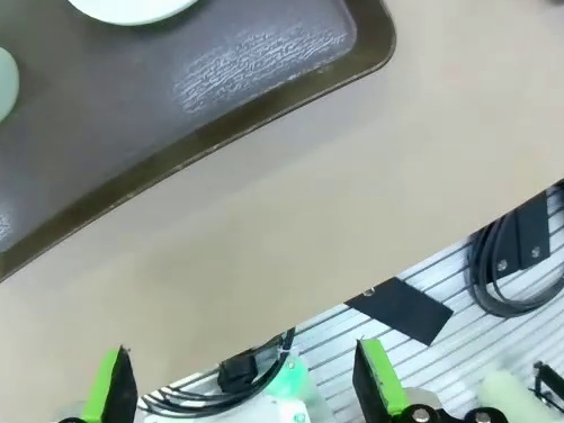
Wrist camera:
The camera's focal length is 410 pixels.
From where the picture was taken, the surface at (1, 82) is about 23.0cm away.
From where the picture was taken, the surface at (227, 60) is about 27.9cm away.
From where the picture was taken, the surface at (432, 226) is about 33.0cm away.
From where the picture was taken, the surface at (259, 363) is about 48.2cm away.
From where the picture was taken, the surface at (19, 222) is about 28.6cm away.
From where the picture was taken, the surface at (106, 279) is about 30.9cm away.
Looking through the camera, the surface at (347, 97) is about 29.8cm away.
